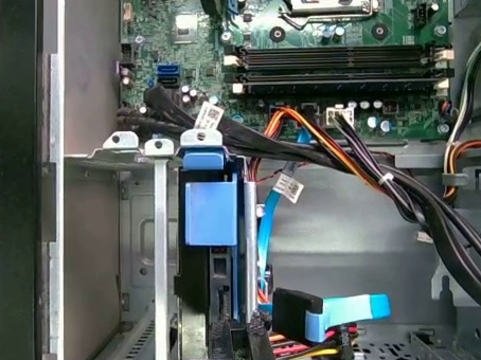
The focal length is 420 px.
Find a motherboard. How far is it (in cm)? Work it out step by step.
Pixel: (253, 16)
Edge pixels: (122, 29), (449, 29)
Size in pixels = 449 - 122 = 327 px
Physical size ≈ 24.2 cm
Distance = focal length * physical size / size in pixels = 420 * 24.2 / 327 = 31.1 cm
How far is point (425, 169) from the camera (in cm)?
31.3
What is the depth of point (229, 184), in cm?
17.4
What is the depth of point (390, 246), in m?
0.319
